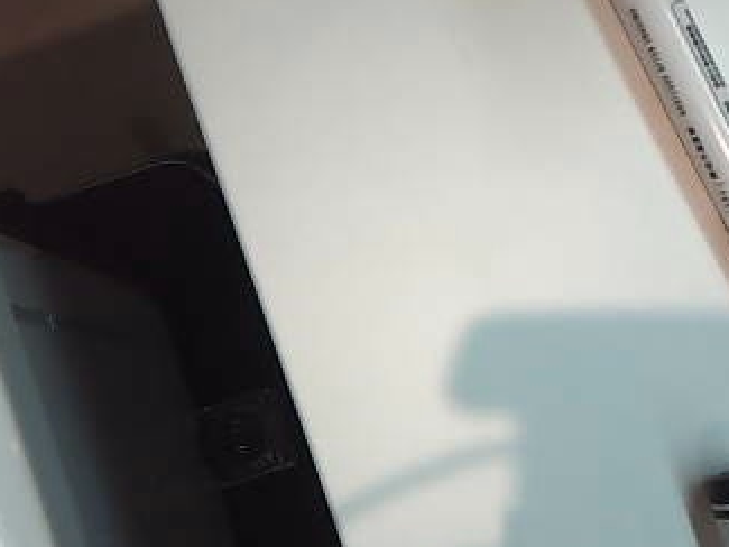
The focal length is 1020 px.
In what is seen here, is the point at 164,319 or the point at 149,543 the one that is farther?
the point at 164,319

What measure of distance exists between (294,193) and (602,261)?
82mm

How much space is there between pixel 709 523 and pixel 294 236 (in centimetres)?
13.0

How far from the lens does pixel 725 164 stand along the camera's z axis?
244mm

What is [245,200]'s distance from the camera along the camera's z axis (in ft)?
0.901

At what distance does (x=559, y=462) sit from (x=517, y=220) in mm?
64

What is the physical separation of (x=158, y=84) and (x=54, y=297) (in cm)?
48.3

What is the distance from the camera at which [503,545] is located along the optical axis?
25.8 centimetres

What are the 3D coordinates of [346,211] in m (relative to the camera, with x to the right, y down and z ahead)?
(-0.005, -0.016, 0.270)

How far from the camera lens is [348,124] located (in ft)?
0.891

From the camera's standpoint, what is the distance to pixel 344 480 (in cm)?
26.6

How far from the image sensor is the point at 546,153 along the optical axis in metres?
0.263

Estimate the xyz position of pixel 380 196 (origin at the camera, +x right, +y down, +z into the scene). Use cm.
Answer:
(0.4, -2.0, 26.9)

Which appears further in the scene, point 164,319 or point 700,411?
point 164,319

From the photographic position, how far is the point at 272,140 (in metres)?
0.275

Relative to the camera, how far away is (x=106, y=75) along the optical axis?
1122 mm

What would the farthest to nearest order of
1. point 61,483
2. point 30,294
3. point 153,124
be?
point 153,124, point 30,294, point 61,483

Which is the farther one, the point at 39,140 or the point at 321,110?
the point at 39,140

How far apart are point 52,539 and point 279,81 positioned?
0.474 ft

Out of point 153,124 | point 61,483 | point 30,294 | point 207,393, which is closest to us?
point 61,483

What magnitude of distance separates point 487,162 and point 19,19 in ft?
3.270

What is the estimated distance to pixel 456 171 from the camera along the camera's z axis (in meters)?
0.266

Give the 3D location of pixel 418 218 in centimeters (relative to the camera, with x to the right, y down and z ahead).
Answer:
(1.4, -1.4, 26.7)
